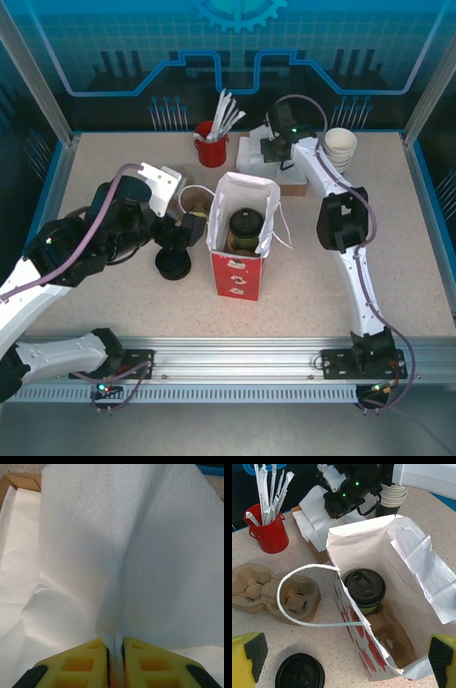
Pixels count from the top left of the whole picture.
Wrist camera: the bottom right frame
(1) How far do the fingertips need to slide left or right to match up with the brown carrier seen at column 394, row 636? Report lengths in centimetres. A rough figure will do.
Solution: Right 11 centimetres
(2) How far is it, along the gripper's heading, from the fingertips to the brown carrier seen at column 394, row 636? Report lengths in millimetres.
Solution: Roughly 235 millimetres
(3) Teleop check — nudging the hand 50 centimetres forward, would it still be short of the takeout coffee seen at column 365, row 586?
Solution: No
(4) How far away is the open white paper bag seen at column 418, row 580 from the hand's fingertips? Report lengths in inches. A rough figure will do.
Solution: Roughly 8 inches
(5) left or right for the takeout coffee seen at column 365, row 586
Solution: Right
